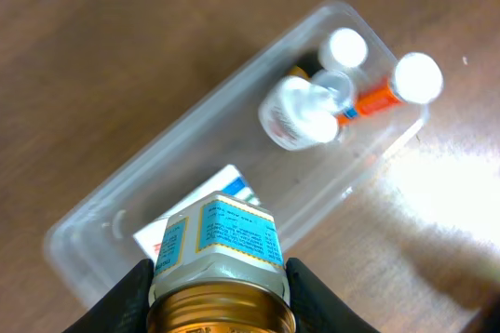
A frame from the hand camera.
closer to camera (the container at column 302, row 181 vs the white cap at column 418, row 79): The white cap.
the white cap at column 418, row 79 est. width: 3.7 centimetres.
